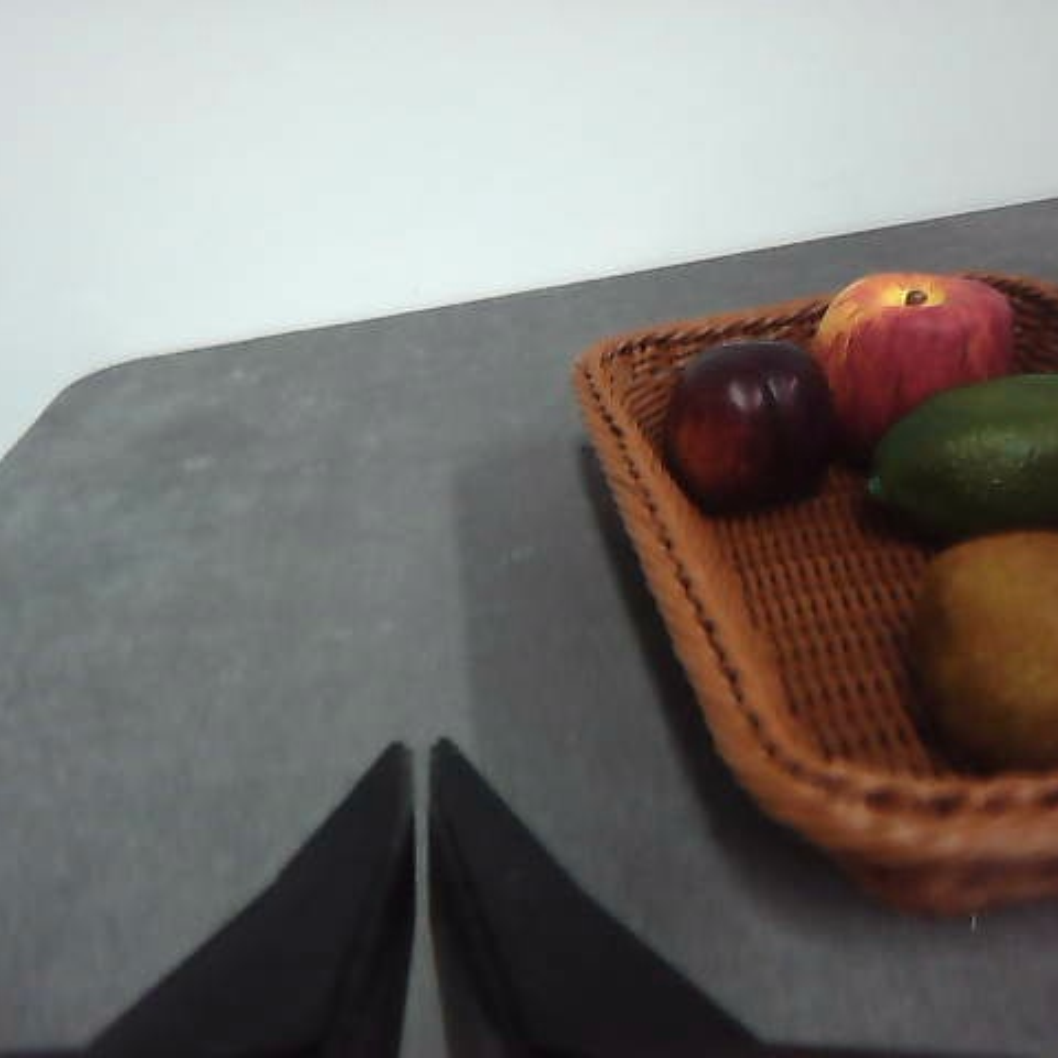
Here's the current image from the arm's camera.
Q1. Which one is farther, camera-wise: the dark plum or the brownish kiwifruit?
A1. the dark plum

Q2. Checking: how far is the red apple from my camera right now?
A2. roughly 35.7 cm

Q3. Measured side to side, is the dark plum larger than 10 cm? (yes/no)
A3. no

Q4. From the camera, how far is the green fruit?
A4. roughly 31.6 cm

